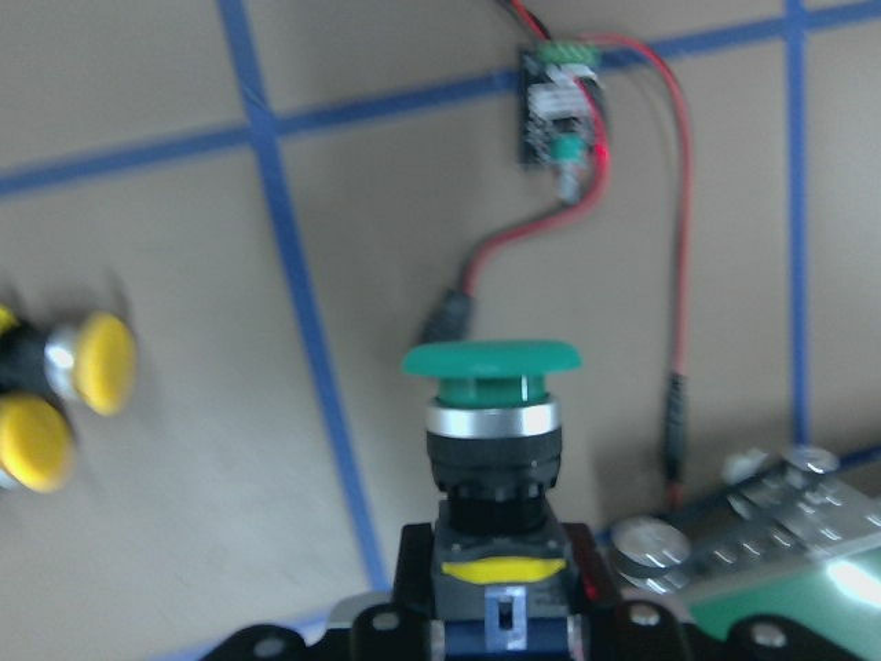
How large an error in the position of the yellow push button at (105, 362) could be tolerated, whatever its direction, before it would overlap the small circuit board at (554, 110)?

roughly 19 centimetres

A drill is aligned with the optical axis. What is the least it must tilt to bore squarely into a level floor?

roughly 21 degrees

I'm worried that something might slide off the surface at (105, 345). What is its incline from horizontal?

roughly 39 degrees

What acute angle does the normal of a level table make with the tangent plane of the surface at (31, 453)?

roughly 15 degrees

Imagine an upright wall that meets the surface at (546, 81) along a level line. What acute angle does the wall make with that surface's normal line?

roughly 1 degree

